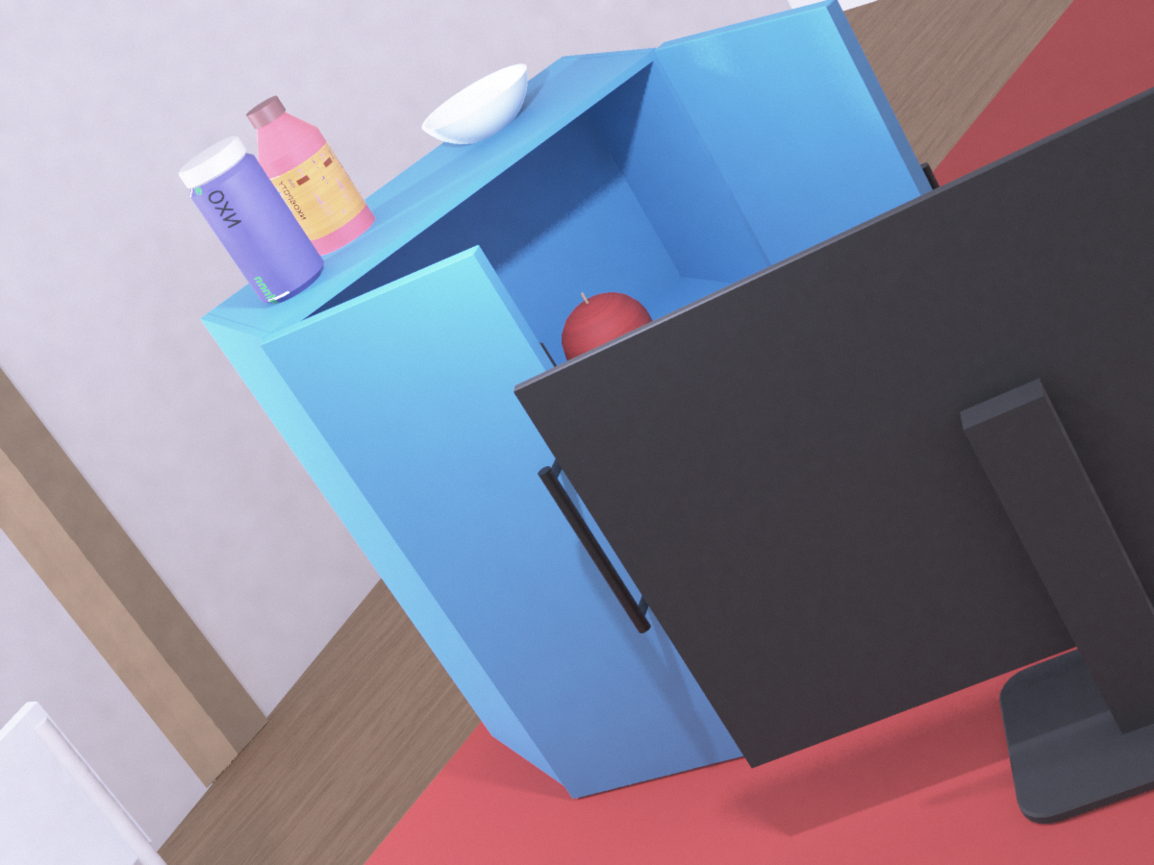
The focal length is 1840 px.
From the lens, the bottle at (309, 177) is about 1.5 m away.
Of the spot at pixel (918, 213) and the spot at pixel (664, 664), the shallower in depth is the spot at pixel (918, 213).
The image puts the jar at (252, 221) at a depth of 1.4 m.
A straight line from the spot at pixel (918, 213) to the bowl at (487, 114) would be 0.5 m long.
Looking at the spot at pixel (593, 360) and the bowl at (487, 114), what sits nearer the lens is the spot at pixel (593, 360).
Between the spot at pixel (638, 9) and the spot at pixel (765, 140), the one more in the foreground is the spot at pixel (765, 140).
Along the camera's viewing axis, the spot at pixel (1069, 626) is 1.2 m out.
